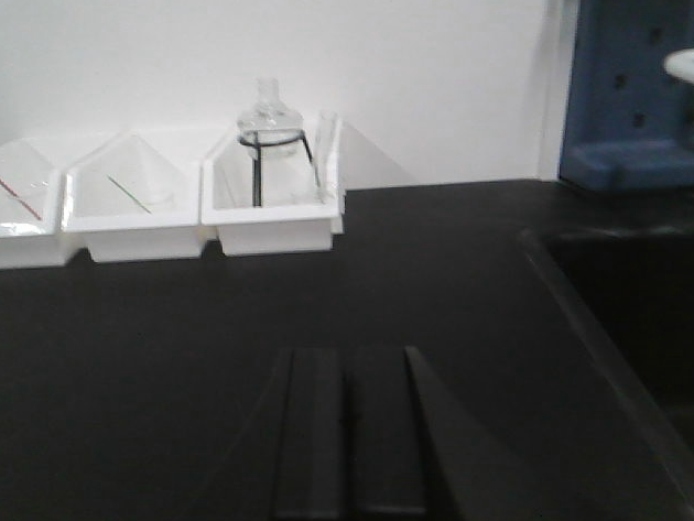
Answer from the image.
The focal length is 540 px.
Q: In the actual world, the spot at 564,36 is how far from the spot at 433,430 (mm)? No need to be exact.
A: 766
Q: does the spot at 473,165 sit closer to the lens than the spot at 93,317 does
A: no
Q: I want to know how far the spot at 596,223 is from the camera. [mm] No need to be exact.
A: 668
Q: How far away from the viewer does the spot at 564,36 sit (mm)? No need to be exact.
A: 722
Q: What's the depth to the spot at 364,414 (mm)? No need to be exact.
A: 94
